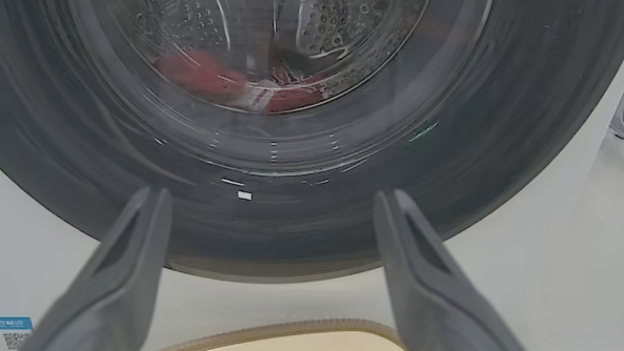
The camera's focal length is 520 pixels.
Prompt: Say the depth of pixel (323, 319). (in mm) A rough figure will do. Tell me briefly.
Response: 501 mm, roughly.

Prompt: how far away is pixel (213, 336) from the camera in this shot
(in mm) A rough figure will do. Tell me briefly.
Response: Approximately 457 mm.

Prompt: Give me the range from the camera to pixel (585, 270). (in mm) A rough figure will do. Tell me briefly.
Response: Maybe 794 mm.

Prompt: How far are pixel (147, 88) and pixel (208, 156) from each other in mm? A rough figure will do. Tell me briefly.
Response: Close to 69 mm.

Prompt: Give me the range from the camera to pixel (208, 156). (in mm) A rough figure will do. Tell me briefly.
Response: I'd estimate 395 mm.

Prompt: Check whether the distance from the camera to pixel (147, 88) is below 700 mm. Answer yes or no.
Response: yes

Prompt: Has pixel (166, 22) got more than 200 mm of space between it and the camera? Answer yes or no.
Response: yes

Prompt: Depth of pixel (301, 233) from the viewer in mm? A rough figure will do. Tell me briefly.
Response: Maybe 400 mm.

